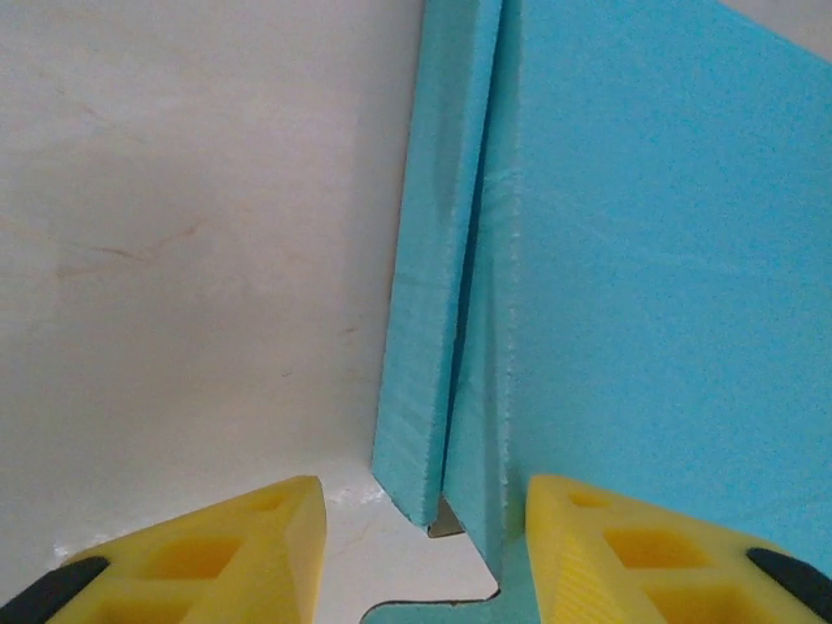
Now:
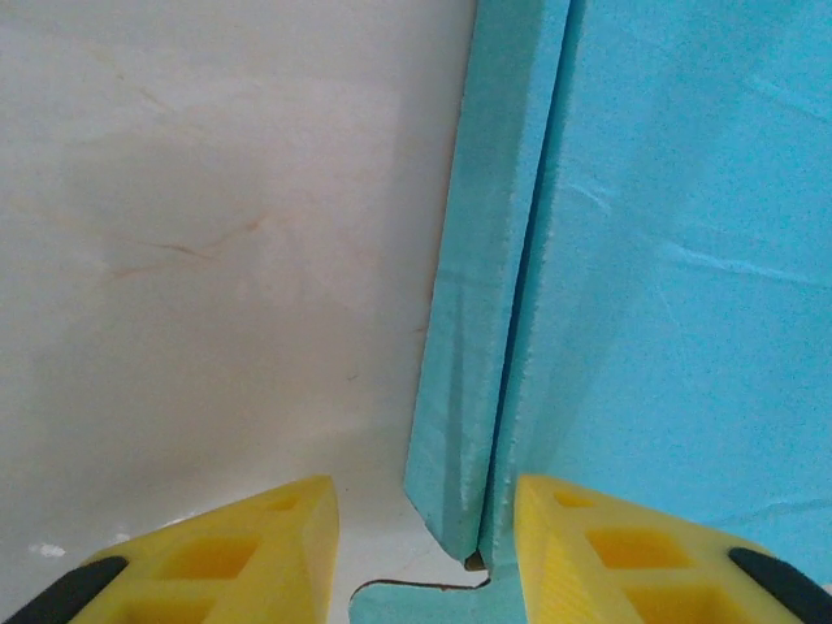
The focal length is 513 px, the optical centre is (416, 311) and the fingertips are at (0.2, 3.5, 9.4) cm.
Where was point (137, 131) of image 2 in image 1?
[77, 143]
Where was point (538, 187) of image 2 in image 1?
[477, 199]
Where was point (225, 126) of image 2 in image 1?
[164, 139]
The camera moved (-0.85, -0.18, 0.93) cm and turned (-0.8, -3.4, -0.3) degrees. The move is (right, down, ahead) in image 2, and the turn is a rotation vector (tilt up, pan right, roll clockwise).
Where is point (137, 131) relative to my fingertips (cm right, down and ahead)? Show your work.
Same point in image 1: (77, 143)
Lens distortion: small
With the camera's turn undone = (77, 143) rotated by (0.8, 3.4, 0.3) degrees = (119, 140)
Shift in x = 119 - 137 = -18 px
Pixels from centre = 119 - 416 = -297 px
Depth = (focal length × move right - pixels from centre × move ahead) / shift = (513 × (-0.85) - (-297) × 0.93) / (-18) = (-436.05 - (-276.21)) / (-18) = -159.84 / (-18) = 8.9 cm
Right of the camera = (x - centre x) × depth / focal length = (137 - 416) × 8.9 / 513 = -4.8 cm
Down from the camera = (y - centre y) × depth / focal length = (131 - 311) × 8.9 / 513 = -3.1 cm
From the fingertips = (right, down, depth) - fingertips = (-4.8, -3.1, 8.9) - (0.2, 3.5, 9.4) = (-5.0, -6.6, -0.5) cm
Is that point where the fingertips would close? no
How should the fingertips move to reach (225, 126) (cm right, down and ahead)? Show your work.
Same point in image 1: (164, 139)
Lens distortion: small
With the camera's turn undone = (164, 139) rotated by (0.8, 3.4, 0.3) degrees = (201, 134)
Shift in x = 201 - 225 = -24 px
Pixels from centre = 201 - 416 = -215 px
Depth = (focal length × move right - pixels from centre × move ahead) / shift = (513 × (-0.85) - (-215) × 0.93) / (-24) = (-436.05 - (-199.95)) / (-24) = -236.1 / (-24) = 9.8 cm
Right of the camera = (x - centre x) × depth / focal length = (225 - 416) × 9.8 / 513 = -3.6 cm
Down from the camera = (y - centre y) × depth / focal length = (126 - 311) × 9.8 / 513 = -3.5 cm
From the fingertips = (right, down, depth) - fingertips = (-3.6, -3.5, 9.8) - (0.2, 3.5, 9.4) = (-3.8, -7.0, 0.4) cm
Is that point where the fingertips would close? no
